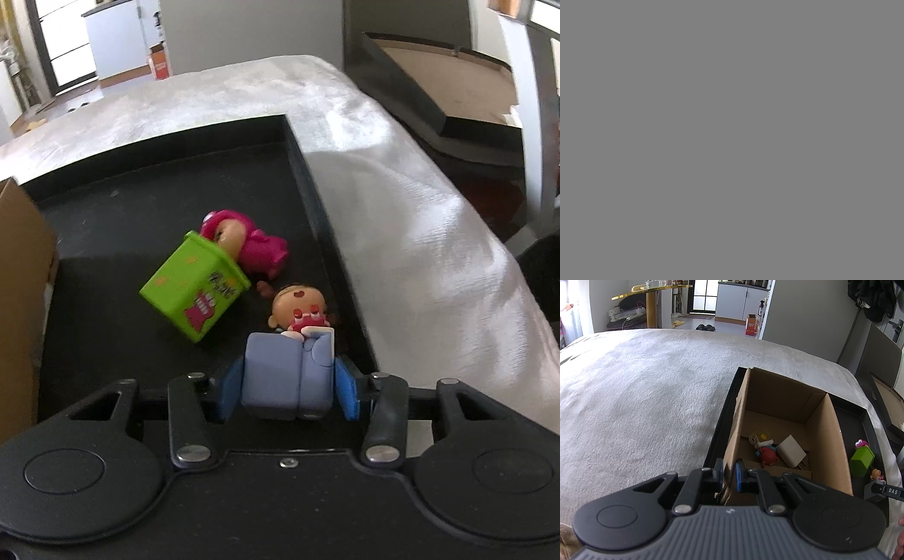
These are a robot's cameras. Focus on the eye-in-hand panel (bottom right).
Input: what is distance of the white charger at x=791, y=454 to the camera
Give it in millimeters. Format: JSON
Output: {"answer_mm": 222}
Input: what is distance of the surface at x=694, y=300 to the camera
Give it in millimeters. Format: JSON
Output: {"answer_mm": 2360}
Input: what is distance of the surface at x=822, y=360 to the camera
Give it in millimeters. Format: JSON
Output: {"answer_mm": 590}
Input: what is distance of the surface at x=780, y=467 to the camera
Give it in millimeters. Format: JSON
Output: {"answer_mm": 216}
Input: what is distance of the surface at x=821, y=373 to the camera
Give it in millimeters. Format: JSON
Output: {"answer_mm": 513}
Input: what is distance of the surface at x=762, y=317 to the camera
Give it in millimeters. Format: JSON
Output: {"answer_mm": 1394}
